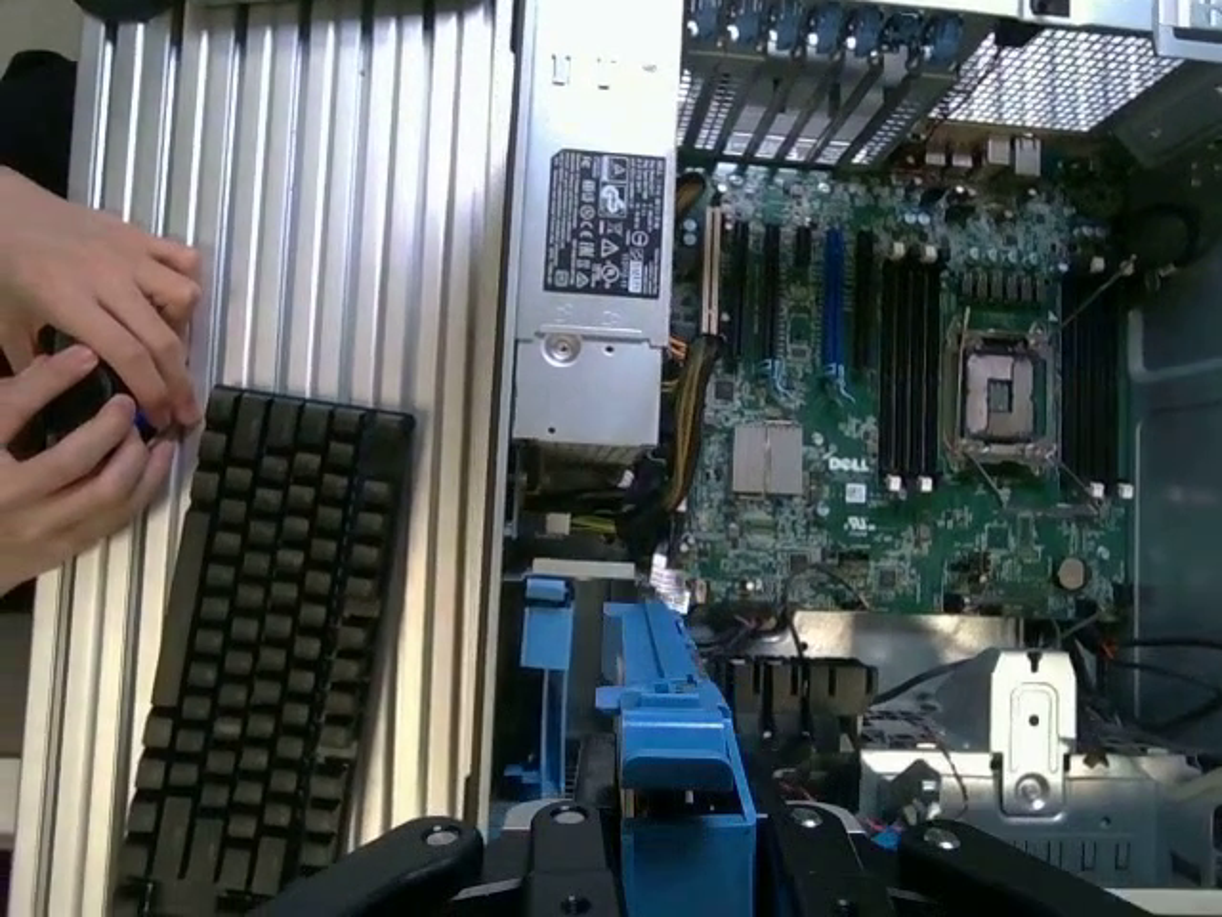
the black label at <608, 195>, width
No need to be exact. 5 centimetres
